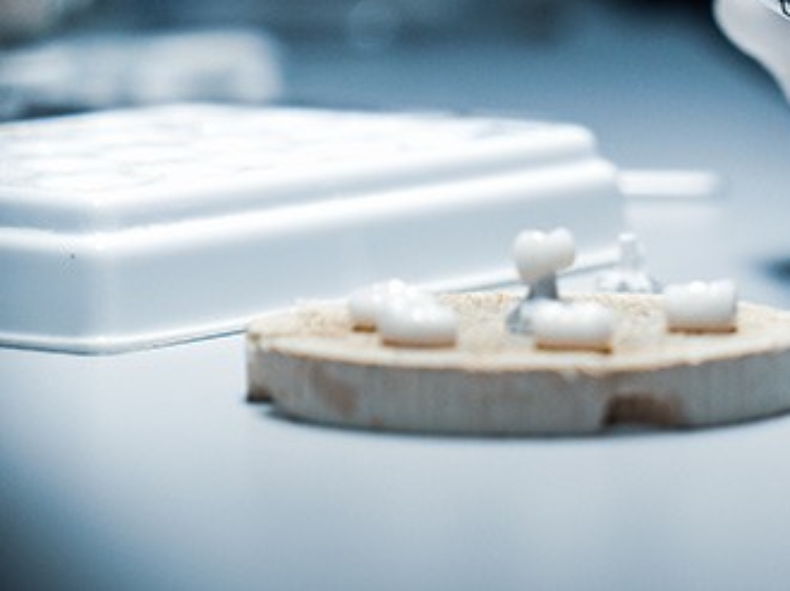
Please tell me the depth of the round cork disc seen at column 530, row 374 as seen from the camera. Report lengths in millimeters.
568 mm
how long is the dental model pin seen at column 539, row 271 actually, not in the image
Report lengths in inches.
0.7 in
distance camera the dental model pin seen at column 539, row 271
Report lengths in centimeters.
60.8 cm
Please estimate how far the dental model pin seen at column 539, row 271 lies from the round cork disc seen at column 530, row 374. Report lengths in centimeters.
4.2 cm
